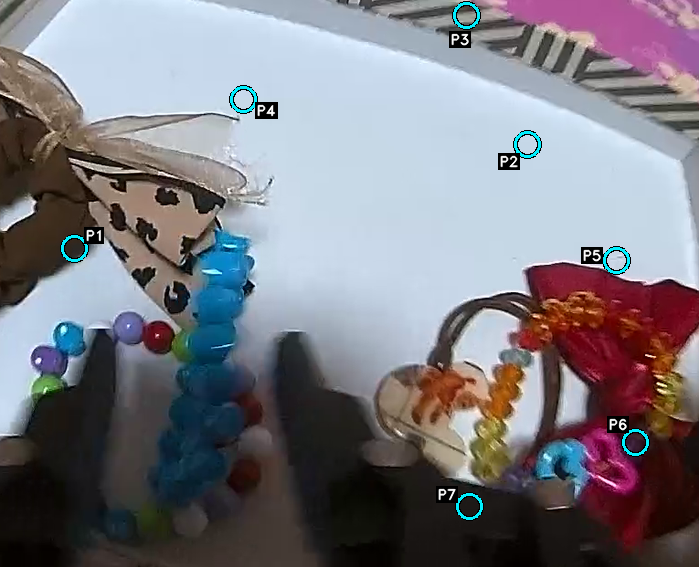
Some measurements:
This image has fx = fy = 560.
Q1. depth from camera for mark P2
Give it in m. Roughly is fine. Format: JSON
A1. {"estimate_m": 0.23}

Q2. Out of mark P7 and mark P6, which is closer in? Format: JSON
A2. {"estimate": "mark P7"}

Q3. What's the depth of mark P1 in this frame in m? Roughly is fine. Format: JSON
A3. {"estimate_m": 0.17}

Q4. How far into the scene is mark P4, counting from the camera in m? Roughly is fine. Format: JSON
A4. {"estimate_m": 0.21}

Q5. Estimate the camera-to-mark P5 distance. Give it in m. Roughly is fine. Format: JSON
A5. {"estimate_m": 0.21}

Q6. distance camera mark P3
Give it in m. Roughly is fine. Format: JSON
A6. {"estimate_m": 0.22}

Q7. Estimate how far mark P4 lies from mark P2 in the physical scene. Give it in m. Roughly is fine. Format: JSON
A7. {"estimate_m": 0.12}

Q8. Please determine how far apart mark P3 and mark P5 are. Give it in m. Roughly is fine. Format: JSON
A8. {"estimate_m": 0.12}

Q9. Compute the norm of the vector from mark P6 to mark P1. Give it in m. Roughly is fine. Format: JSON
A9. {"estimate_m": 0.19}

